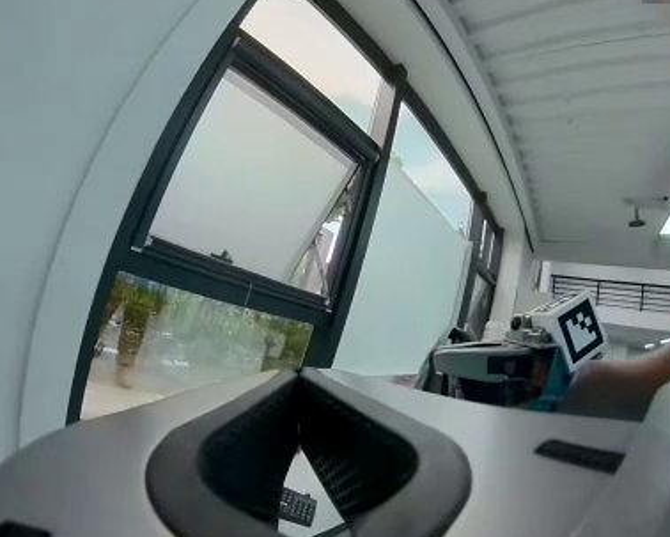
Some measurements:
> Determine the distance from the spot at pixel (468, 119) to the spot at pixel (201, 256). (Unit: m) Round it.
Around 1.97 m
> between the spot at pixel (155, 389) and the spot at pixel (468, 119) which is further from camera
The spot at pixel (468, 119)
> Measured from the camera, is the spot at pixel (195, 311) farther than the spot at pixel (201, 256)? Yes or no?
Yes
> I want the one farther from the camera, the spot at pixel (264, 342) or the spot at pixel (229, 36).
The spot at pixel (264, 342)
> depth from camera for the spot at pixel (289, 199)
(Unit: m) Round it.
Around 1.21 m
